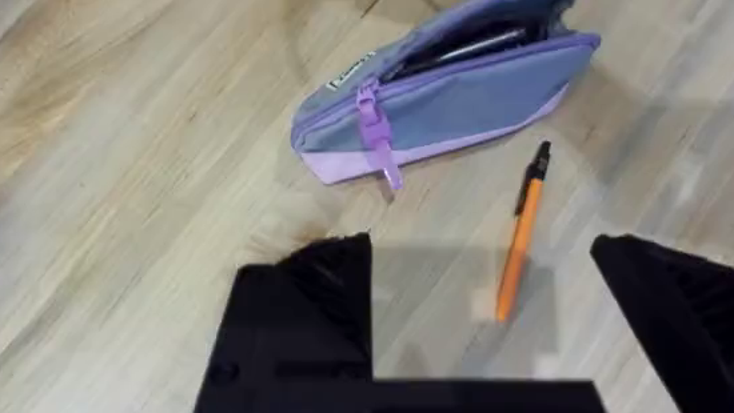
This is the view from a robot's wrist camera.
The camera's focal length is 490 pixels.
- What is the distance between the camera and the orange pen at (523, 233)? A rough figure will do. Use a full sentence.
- Measured from the camera, the orange pen at (523, 233) is 0.37 metres away.
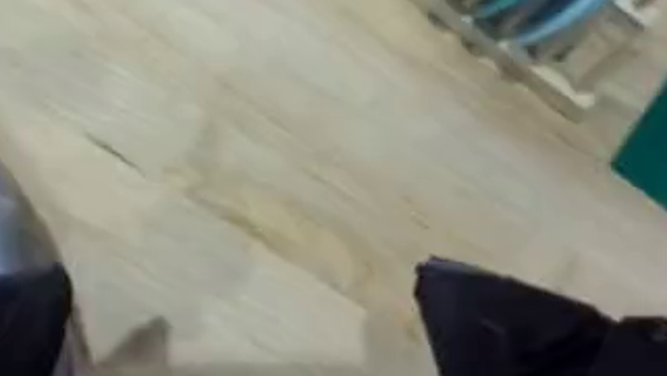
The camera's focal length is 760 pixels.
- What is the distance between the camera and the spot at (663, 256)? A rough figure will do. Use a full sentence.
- Measured from the camera, the spot at (663, 256) is 0.45 metres away.
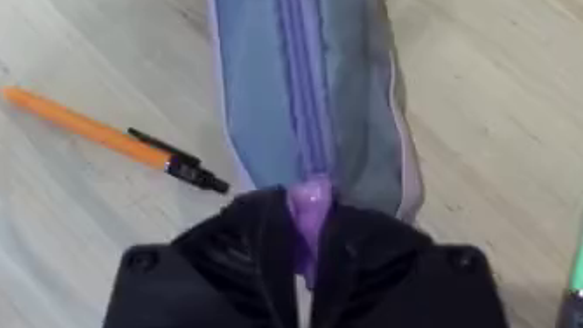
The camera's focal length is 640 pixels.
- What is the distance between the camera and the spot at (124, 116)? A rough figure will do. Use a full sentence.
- Measured from the camera, the spot at (124, 116) is 0.36 metres away.
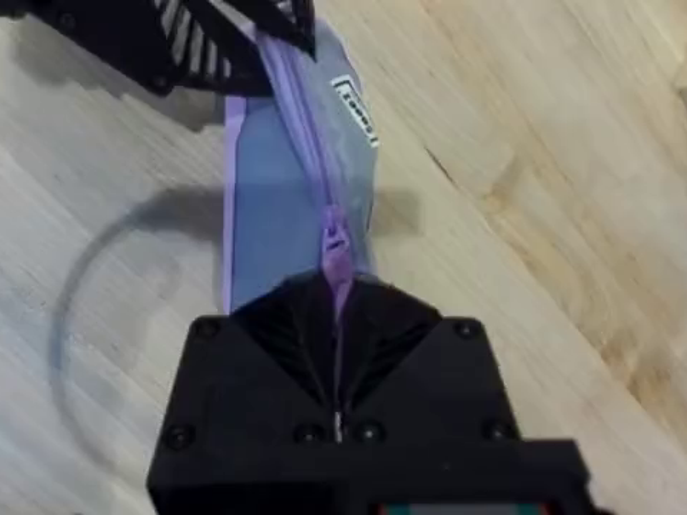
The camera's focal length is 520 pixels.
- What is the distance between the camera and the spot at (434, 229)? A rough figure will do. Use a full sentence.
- Measured from the camera, the spot at (434, 229) is 0.34 metres away.
